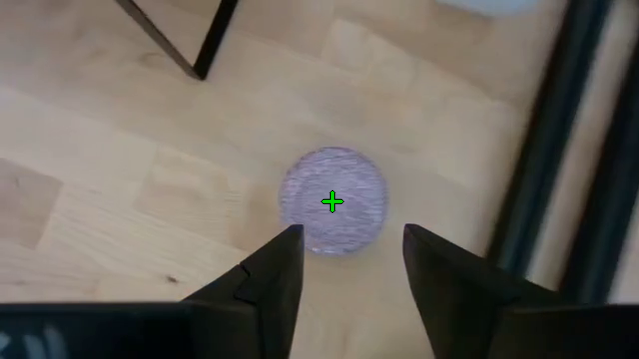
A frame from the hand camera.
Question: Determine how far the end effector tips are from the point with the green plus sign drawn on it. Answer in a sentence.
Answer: The point with the green plus sign drawn on it sits 3.0 in from the gripper's fingertips.

